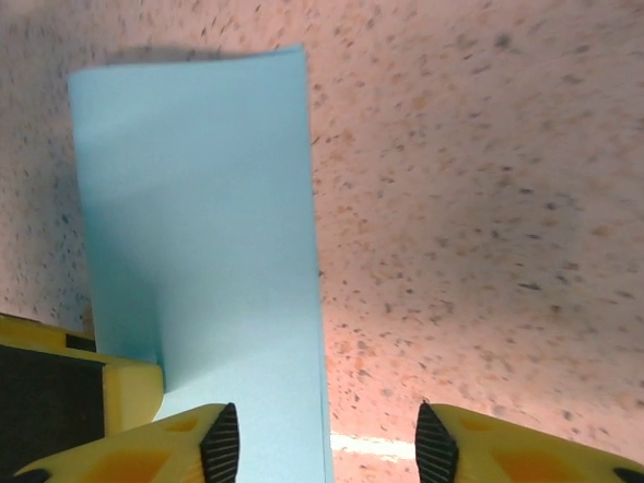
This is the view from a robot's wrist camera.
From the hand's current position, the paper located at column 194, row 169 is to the left.
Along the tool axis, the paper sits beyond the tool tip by 94mm.
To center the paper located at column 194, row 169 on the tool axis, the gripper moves 50mm left and 33mm up.
